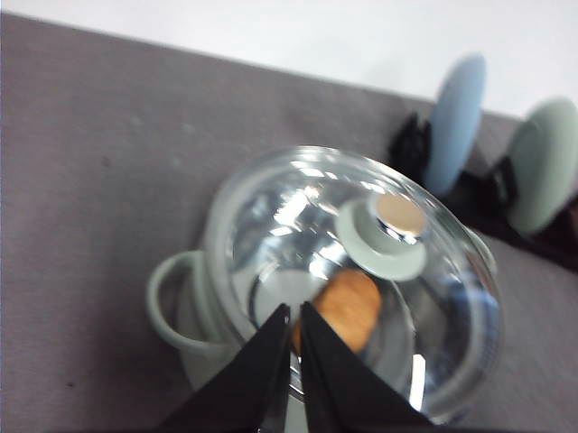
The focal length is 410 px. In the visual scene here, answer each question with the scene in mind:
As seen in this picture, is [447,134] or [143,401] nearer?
[143,401]

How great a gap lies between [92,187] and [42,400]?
22.3 cm

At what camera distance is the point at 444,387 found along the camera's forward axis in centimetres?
29.0

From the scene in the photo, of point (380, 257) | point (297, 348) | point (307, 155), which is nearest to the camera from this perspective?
point (380, 257)

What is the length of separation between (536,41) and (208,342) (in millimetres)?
879

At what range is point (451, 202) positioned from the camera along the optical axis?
0.61 metres

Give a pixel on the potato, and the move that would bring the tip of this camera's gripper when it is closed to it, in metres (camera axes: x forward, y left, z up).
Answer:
[349,311], offset (0.202, -0.041, -0.046)

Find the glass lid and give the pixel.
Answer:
(298, 216)

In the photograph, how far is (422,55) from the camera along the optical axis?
0.80m

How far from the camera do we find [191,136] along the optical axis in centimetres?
55.4

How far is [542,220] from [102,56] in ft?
2.21

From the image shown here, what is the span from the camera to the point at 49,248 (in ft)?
1.28

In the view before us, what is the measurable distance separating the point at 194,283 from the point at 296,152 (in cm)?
15.1

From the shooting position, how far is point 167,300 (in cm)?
39.5

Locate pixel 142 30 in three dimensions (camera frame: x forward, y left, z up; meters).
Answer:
(0.655, 0.244, 0.297)

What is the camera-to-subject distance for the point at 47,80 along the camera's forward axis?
0.53m

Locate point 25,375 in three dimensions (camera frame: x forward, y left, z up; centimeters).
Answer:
(31.8, 20.9, -12.3)

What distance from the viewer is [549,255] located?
63.9 centimetres

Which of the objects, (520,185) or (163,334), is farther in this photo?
(520,185)
